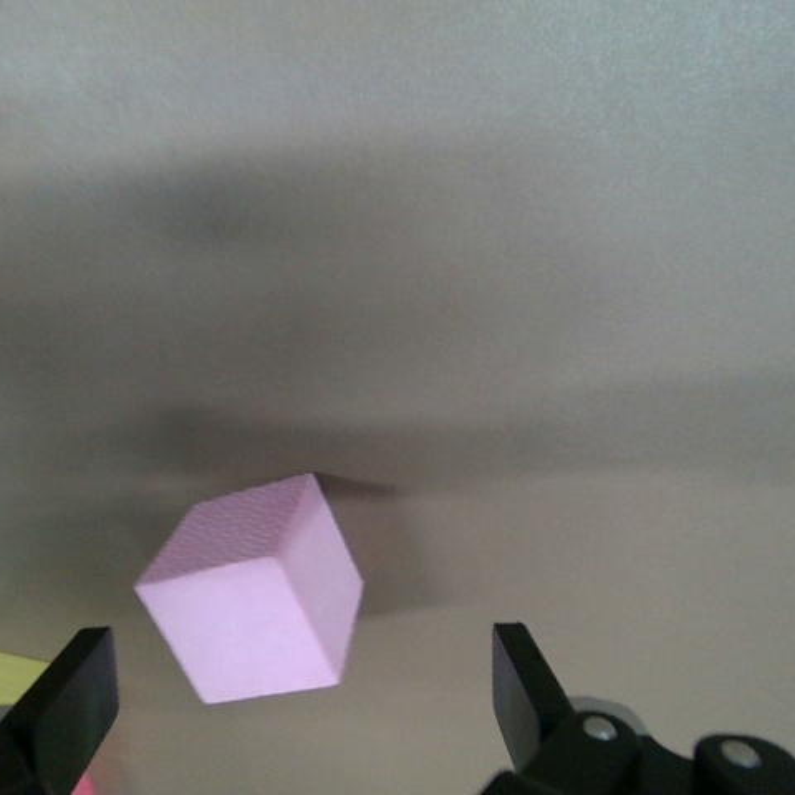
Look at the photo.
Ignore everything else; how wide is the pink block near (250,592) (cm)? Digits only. 8.1
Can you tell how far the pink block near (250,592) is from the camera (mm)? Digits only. 228
